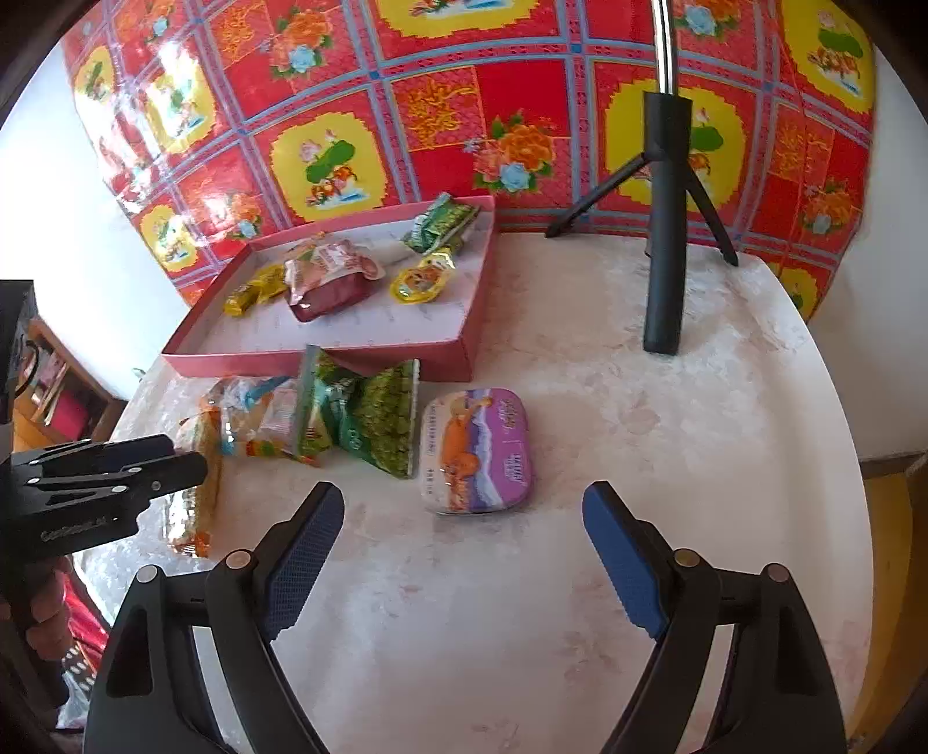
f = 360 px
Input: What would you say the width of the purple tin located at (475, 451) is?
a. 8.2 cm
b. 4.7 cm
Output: b
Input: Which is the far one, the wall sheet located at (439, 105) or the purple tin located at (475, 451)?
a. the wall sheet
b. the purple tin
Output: a
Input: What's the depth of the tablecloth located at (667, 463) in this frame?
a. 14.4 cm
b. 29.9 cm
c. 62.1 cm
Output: a
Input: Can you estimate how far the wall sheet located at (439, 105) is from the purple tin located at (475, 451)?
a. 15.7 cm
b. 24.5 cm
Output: b
